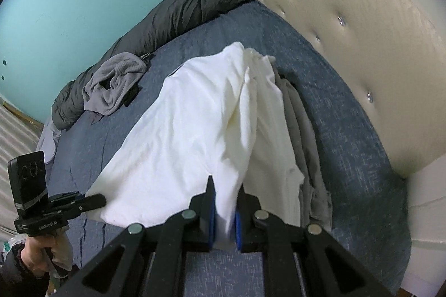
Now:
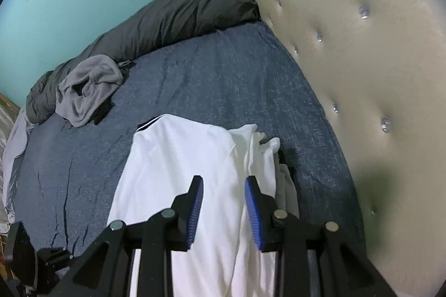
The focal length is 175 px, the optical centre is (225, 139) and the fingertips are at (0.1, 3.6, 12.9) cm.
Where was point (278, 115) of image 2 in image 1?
[276, 55]
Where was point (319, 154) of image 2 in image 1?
[313, 70]
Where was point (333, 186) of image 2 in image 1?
[329, 88]
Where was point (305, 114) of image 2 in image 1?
[297, 50]
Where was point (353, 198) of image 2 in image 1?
[350, 96]
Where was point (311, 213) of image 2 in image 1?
[317, 112]
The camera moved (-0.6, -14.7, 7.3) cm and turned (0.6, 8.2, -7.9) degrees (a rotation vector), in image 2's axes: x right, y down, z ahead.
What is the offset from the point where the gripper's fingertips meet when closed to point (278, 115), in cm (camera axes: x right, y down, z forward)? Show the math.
Match in image 1: (276, 55)
Lens distortion: too large to triangulate
Estimated depth ~ 34.6 cm
Right of the camera ~ 10.8 cm
Down from the camera ~ -4.9 cm
Offset = (right, down, depth) - fingertips = (10.8, -4.9, 34.6) - (0.1, 3.6, 12.9) = (10.7, -8.5, 21.7) cm
Between the fingers? no
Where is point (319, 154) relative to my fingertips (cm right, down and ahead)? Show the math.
Match in image 1: (313, 70)
Lens distortion: too large to triangulate
Estimated depth ~ 27.9 cm
Right of the camera ~ 16.8 cm
Down from the camera ~ 2.6 cm
Offset = (right, down, depth) - fingertips = (16.8, 2.6, 27.9) - (0.1, 3.6, 12.9) = (16.7, -1.0, 15.0) cm
Between the fingers? no
